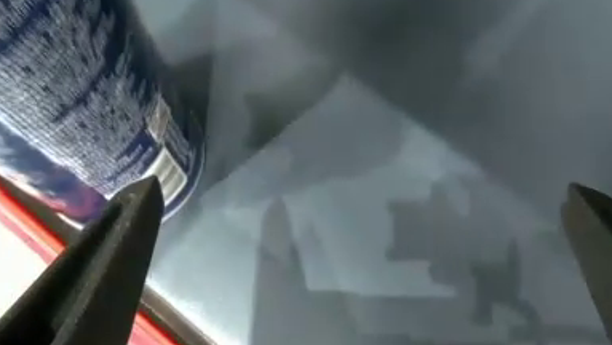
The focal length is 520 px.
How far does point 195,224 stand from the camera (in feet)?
0.703

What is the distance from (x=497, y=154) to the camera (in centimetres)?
22.3

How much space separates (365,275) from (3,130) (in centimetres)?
13.5

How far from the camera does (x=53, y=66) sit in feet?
0.384

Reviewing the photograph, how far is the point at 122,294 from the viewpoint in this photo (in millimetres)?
98

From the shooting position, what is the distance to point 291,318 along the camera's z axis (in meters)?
0.202

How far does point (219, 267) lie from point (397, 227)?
0.242 feet

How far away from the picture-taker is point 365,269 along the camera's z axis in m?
0.208

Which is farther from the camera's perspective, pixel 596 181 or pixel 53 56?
pixel 596 181

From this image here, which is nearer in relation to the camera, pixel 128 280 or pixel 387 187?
pixel 128 280

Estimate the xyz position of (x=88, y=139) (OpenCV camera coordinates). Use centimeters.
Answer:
(-5.8, -0.8, 14.2)

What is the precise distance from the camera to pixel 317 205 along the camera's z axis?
0.216 meters

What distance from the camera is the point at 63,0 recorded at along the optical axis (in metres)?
0.111

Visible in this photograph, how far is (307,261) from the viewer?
20.9 centimetres

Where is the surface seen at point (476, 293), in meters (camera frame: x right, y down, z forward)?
(0.069, 0.049, 0.204)

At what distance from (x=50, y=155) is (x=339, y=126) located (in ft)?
0.395

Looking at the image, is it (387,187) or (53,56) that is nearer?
(53,56)

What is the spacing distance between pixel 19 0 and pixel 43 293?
0.179 feet

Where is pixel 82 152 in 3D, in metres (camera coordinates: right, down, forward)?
(-0.061, -0.005, 0.145)

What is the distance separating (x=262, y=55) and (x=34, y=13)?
0.140 metres

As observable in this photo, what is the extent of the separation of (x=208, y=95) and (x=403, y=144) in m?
0.087
